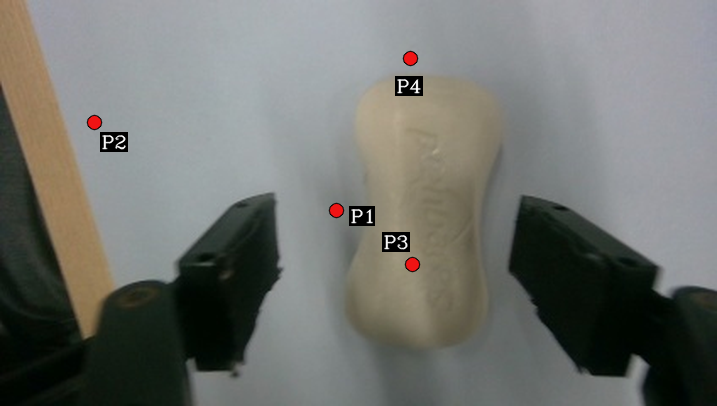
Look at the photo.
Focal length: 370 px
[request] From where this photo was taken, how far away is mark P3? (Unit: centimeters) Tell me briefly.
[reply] Maybe 11.7 cm.
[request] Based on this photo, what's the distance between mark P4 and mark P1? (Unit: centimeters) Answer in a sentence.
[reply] That's roughly 6.6 cm.
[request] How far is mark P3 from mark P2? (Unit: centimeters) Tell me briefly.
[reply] Straight line: 13.1 cm.
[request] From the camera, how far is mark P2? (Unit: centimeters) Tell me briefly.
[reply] 14.0 cm.
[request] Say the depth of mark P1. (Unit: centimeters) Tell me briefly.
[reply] 14.6 cm.
